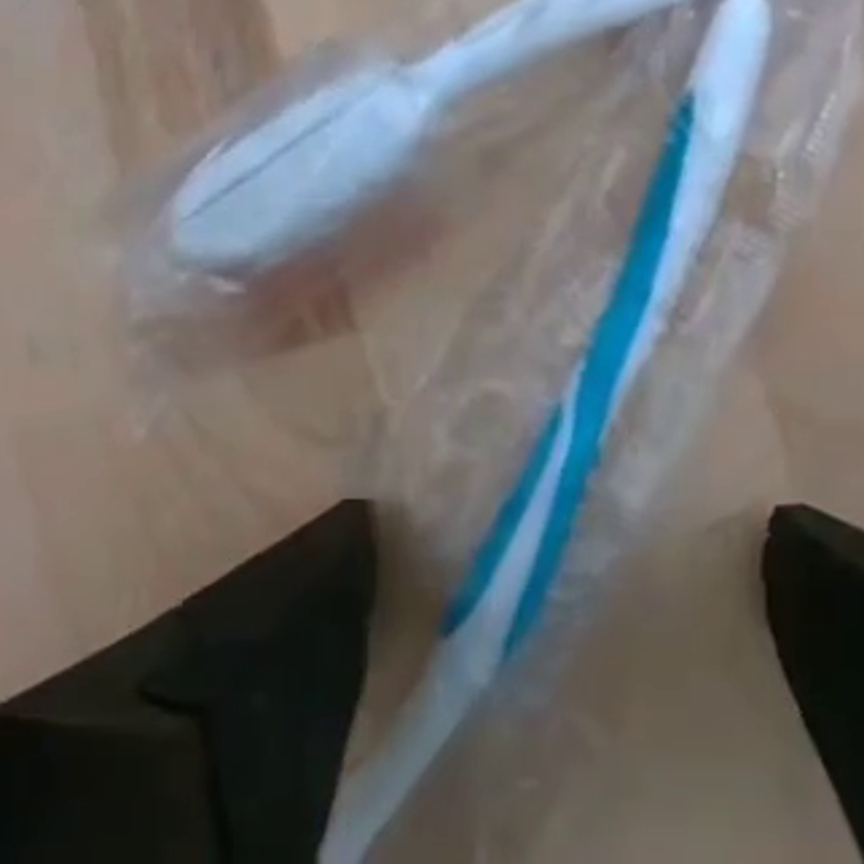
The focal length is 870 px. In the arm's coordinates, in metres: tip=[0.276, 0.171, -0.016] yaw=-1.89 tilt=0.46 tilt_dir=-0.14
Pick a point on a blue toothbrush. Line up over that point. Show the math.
Blue toothbrush: at (597, 382)
Going straight down, the gripper lands at: (562, 534)
Gap right in the image ≈ 0.003 m
Gap up in the image ≈ 0.016 m
Image right, in the arm's axes = (cos(yaw), sin(yaw)) = (cos(-1.89), sin(-1.89)) = (-0.314, -0.949)
Image up, in the arm's axes = (-sin(yaw), cos(yaw)) = (0.949, -0.314)
Move = gap right × image right + gap up × image up = 0.003 × (-0.314, -0.949) + 0.016 × (0.949, -0.314) = (0.014, -0.008) m
New position = tip + move = (0.276, 0.171) + (0.014, -0.008) = (0.290, 0.163) m
Distance to move = √(0.014² + (-0.008)²) = 0.016 m
Already lined up (within 0.02 m)? 0.016 < 0.02, so yes
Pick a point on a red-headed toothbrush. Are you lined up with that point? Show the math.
Red-headed toothbrush: at (422, 87)
Going straight down, the gripper lands at: (562, 534)
Gap right in the image ≈ -0.013 m
Gap up in the image ≈ 0.043 m
Image right, in the arm's axes = (cos(yaw), sin(yaw)) = (cos(-1.89), sin(-1.89)) = (-0.314, -0.949)
Image up, in the arm's axes = (-sin(yaw), cos(yaw)) = (0.949, -0.314)
Move = gap right × image right + gap up × image up = -0.013 × (-0.314, -0.949) + 0.043 × (0.949, -0.314) = (0.045, -0.001) m
New position = tip + move = (0.276, 0.171) + (0.045, -0.001) = (0.321, 0.170) m
Distance to move = √(0.045² + (-0.001)²) = 0.045 m
Lined up (within 0.02 m)? 0.045 ≥ 0.02, so no
